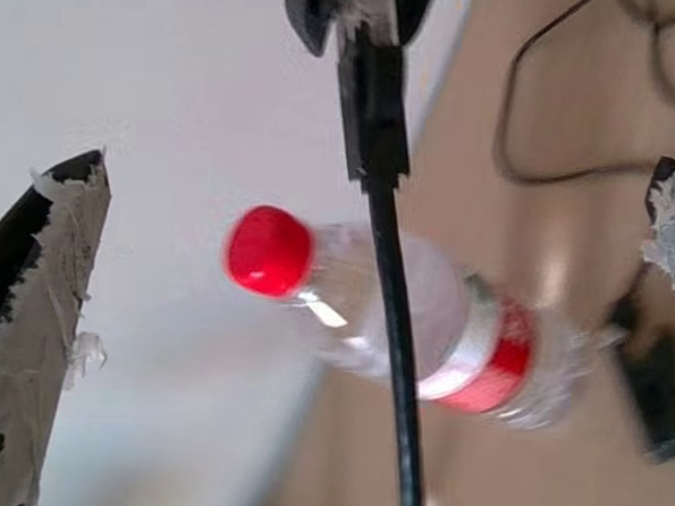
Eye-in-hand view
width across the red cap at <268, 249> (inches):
1.2
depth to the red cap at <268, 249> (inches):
10.5
